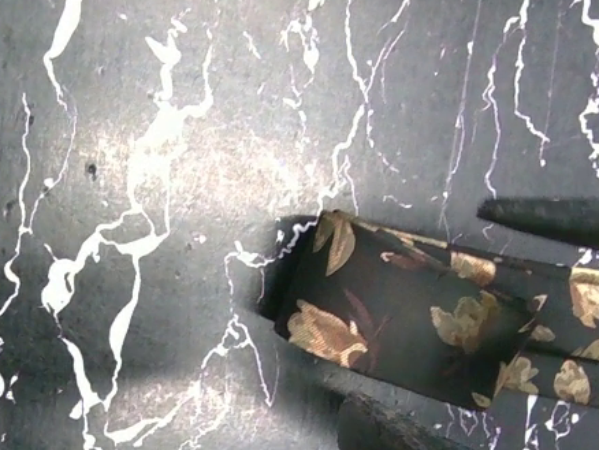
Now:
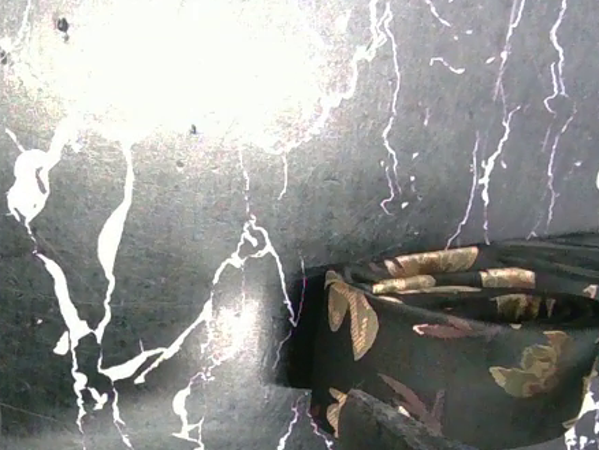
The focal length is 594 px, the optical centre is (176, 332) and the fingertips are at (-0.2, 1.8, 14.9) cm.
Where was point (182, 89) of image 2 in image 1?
[179, 218]
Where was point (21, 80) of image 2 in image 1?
[57, 208]
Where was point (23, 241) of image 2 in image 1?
[51, 328]
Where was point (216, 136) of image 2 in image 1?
[207, 252]
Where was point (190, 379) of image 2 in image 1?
[180, 445]
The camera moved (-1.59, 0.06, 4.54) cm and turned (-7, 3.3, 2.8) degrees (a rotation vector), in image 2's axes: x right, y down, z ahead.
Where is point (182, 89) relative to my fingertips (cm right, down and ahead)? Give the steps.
Match in image 1: (179, 218)
Lens distortion: small
With the camera's turn undone = (179, 218) rotated by (7, -3.3, -2.8) degrees = (137, 141)
Parallax in y = 141 - 89 = 52 px
Pixels from centre = 141 - 332 = -191 px
Depth = (focal length * move down - pixels from centre * move ahead) / parallax = (594 * 0.06 - (-191) * 4.54) / 52 = (35.64 - (-867.14)) / 52 = 902.78 / 52 = 17.4 cm
Right of the camera = (x - centre x) * depth / focal length = (182 - 176) * 17.4 / 594 = 0.2 cm
Down from the camera = (y - centre y) * depth / focal length = (89 - 332) * 17.4 / 594 = -7.1 cm
From the fingertips = (right, down, depth) - fingertips = (0.2, -7.1, 17.4) - (-0.2, 1.8, 14.9) = (0.4, -8.9, 2.5) cm
Between the fingers? no
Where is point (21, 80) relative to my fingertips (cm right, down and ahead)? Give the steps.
Match in image 1: (57, 208)
Lens distortion: small
With the camera's turn undone = (57, 208) rotated by (7, -3.3, -2.8) degrees = (8, 135)
Parallax in y = 135 - 80 = 55 px
Pixels from centre = 135 - 332 = -197 px
Depth = (focal length * move down - pixels from centre * move ahead) / parallax = (594 * 0.06 - (-197) * 4.54) / 55 = (35.64 - (-894.38)) / 55 = 930.02 / 55 = 16.9 cm
Right of the camera: about -4.5 cm
Down from the camera: about -7.3 cm
From the fingertips = (right, down, depth) - fingertips = (-4.5, -7.3, 16.9) - (-0.2, 1.8, 14.9) = (-4.3, -9.1, 2.0) cm
Between the fingers? no
